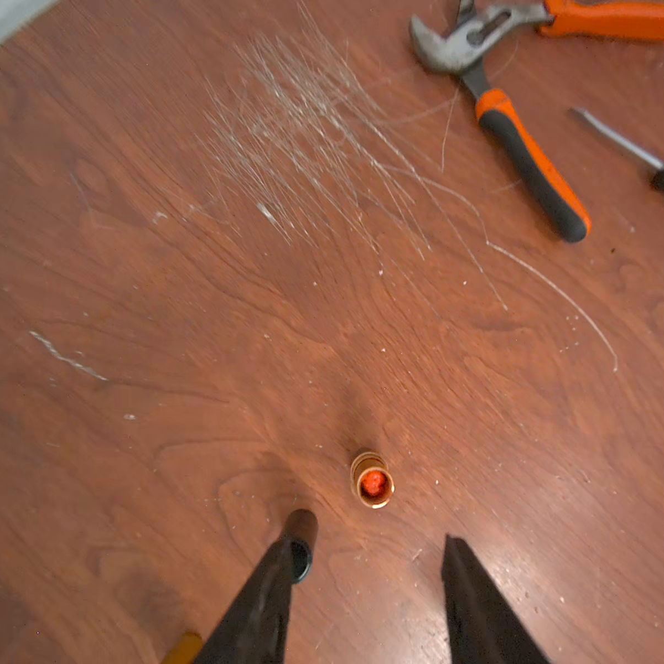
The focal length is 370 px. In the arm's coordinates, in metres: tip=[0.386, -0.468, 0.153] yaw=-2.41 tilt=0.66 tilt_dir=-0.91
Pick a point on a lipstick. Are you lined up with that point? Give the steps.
Lipstick: pixel (372, 482)
Where the gripper would land, going straight down: (361, 488)
Error right in the picture ≈ 0.006 m
Error up in the picture ≈ 0.002 m
Picture right, in the arm's axes = (cos(yaw), sin(yaw)) = (cos(-2.41), sin(-2.41)) = (-0.744, -0.668)
Picture up, in the arm's axes = (-sin(yaw), cos(yaw)) = (0.668, -0.744)
Move = error right * picture right + error up * picture up = 0.006 * (-0.744, -0.668) + 0.002 * (0.668, -0.744) = (-0.003, -0.005) m
Goal = tip + move = (0.386, -0.468) + (-0.003, -0.005) = (0.383, -0.473) m
Length of the move = sqrt((-0.003)^2 + (-0.005)^2) = 0.006 m
Lined up (within 0.02 m)? 0.006 < 0.02, so yes
